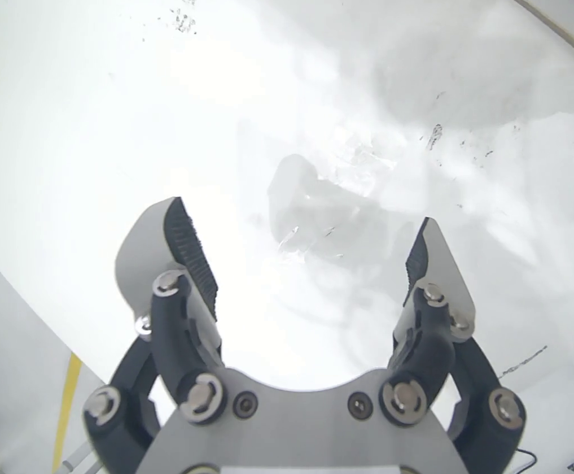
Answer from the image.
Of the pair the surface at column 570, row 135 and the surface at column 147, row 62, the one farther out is the surface at column 147, row 62.
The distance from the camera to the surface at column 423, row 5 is 0.112 metres.
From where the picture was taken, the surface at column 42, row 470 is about 2.799 metres away.
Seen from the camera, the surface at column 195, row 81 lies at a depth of 0.167 metres.
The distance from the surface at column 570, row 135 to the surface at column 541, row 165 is 0.018 metres.
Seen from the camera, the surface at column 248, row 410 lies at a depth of 0.064 metres.
